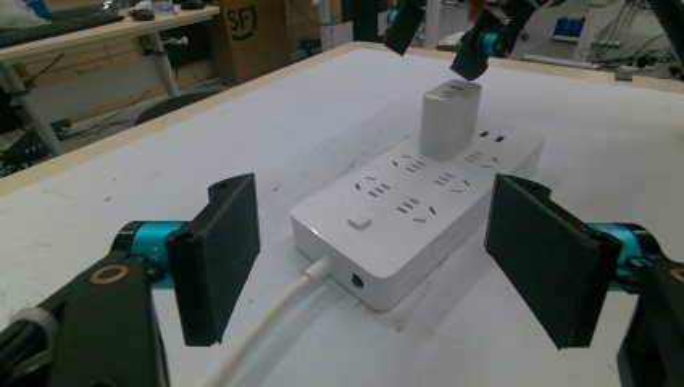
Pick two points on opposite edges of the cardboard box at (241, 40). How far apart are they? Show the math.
Real span ~ 55.8 cm
Endpoints: (212, 44), (287, 34)
Apparent span = sqrt((287 - 212)**2 + (44 - 34)**2) = 76 px
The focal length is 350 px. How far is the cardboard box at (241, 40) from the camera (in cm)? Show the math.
Depth = focal length * real span / apparent span = 350 * 55.8 / 76 = 257.0 cm
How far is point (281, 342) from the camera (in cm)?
19.0
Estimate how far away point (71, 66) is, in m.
1.869
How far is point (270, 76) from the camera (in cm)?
60.7
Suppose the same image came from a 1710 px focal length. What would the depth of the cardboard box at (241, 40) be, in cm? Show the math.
Depth = focal length * real span / apparent span = 1710 * 55.8 / 76 = 1255.5 cm
